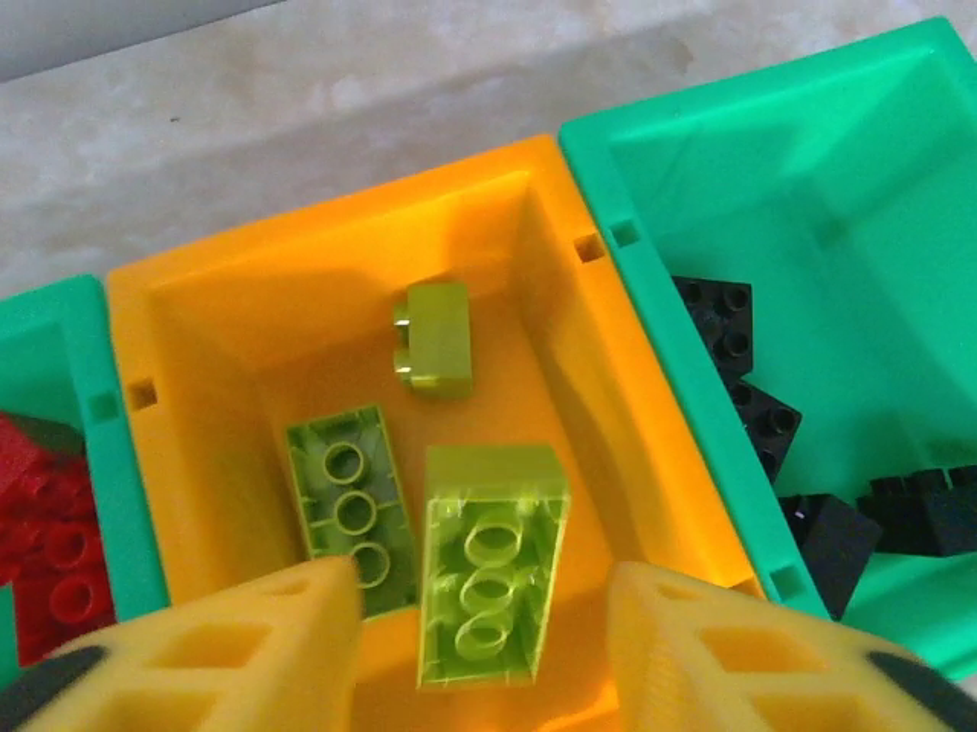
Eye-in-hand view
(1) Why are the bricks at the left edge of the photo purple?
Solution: They are not purple; they are red.
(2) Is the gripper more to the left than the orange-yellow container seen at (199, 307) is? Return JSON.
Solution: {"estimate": false}
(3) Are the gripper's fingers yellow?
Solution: Yes, they are yellow.
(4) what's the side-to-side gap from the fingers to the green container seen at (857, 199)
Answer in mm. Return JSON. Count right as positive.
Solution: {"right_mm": 131}
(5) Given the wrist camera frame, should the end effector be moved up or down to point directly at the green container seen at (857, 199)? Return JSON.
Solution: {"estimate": "up"}
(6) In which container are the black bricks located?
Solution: In the green container on the right.
